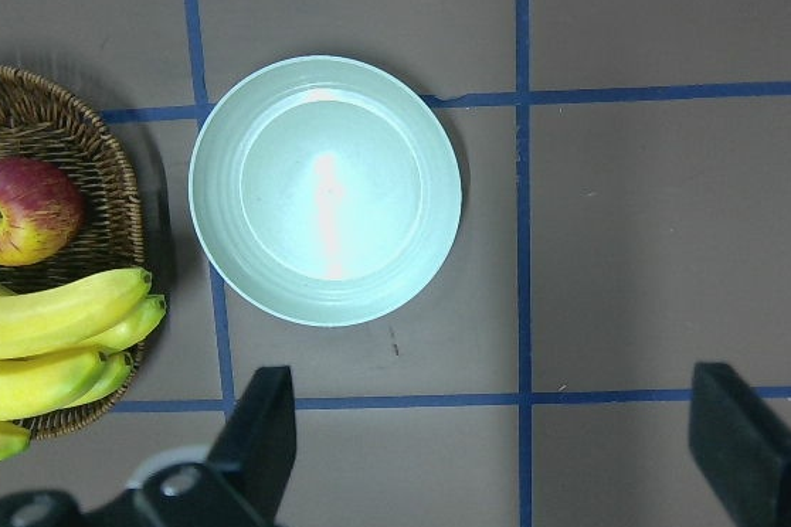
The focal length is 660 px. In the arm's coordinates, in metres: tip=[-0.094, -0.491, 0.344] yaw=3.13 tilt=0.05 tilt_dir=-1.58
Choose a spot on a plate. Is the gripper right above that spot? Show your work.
Plate: pixel (326, 177)
Going straight down, the gripper lands at: (469, 195)
Gap right in the image: about -0.107 m
Gap up in the image: about 0.016 m
Image right, in the arm's axes = (cos(yaw), sin(yaw)) = (cos(3.13), sin(3.13)) = (-1.000, 0.012)
Image up, in the arm's axes = (-sin(yaw), cos(yaw)) = (-0.012, -1.000)
Move = gap right * image right + gap up * image up = -0.107 * (-1.000, 0.012) + 0.016 * (-0.012, -1.000) = (0.107, -0.017) m
Goal = tip + move = (-0.094, -0.491) + (0.107, -0.017) = (0.013, -0.508) m
Length of the move = sqrt(0.107^2 + (-0.017)^2) = 0.108 m
Lined up (within 0.02 m)? 0.108 >= 0.02, so no
